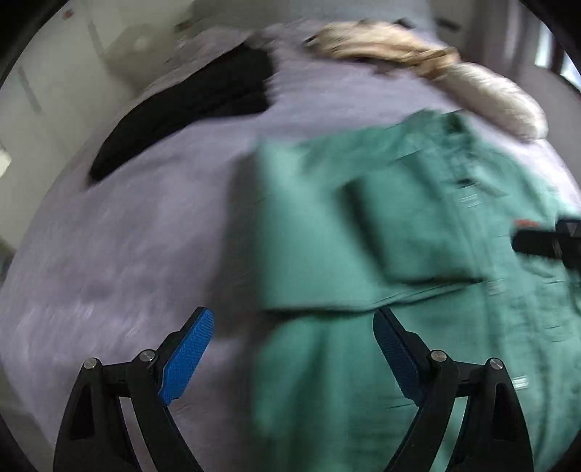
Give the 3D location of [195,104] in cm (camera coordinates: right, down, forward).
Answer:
(-18.4, -27.5, 34.1)

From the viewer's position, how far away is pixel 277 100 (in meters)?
0.360

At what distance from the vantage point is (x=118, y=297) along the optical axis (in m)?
0.185

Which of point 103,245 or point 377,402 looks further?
point 103,245

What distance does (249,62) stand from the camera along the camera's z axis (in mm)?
330

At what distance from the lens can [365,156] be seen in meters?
0.251

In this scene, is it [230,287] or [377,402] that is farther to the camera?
[230,287]

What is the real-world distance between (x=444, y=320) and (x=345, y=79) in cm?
52.0

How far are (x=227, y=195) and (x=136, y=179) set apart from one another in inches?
6.46

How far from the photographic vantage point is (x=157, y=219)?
0.228 meters

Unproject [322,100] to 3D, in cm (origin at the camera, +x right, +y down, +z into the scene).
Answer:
(5.9, -27.0, 34.6)

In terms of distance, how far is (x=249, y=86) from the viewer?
0.349 meters

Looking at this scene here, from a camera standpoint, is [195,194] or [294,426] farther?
[195,194]

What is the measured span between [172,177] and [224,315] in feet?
0.660

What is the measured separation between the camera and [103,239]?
8.83 inches

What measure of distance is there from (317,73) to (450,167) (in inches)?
16.20

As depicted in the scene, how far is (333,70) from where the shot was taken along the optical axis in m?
0.439
